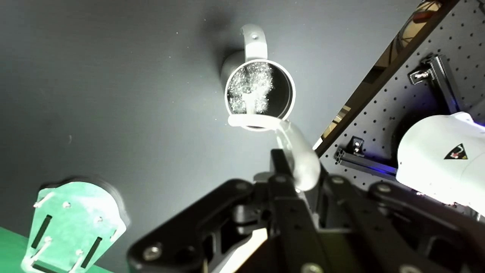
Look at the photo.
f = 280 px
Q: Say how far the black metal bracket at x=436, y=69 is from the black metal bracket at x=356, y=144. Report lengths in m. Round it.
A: 0.20 meters
